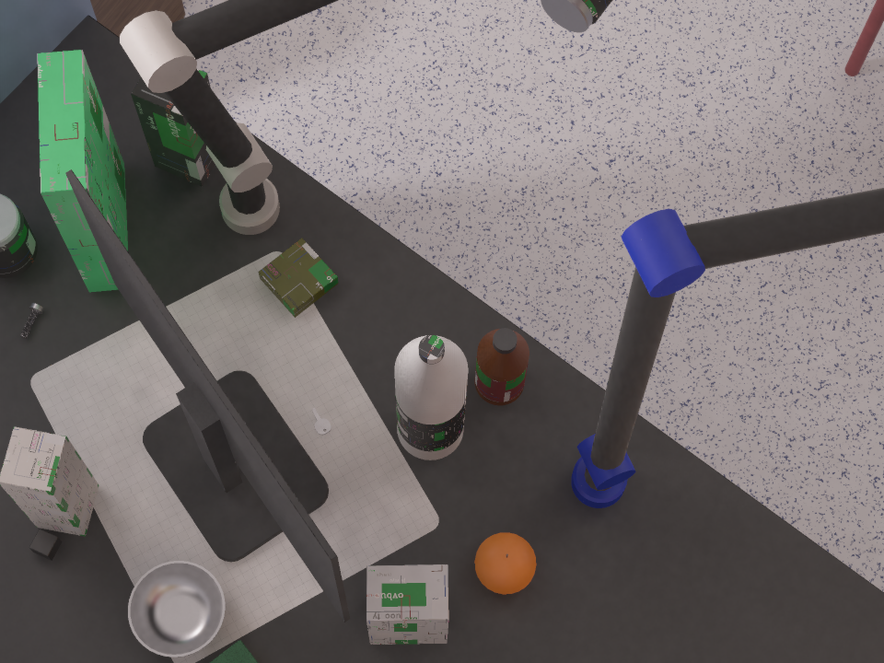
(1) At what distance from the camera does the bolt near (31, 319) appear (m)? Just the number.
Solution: 2.28
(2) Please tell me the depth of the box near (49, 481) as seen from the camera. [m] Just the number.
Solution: 1.99
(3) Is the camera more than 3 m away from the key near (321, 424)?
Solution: no
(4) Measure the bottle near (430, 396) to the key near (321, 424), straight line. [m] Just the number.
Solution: 0.28
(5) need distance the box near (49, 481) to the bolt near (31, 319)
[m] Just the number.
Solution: 0.36
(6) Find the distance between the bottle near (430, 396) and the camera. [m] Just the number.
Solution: 2.01
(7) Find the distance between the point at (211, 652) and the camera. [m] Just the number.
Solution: 2.14
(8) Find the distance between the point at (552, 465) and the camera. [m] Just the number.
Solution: 2.23
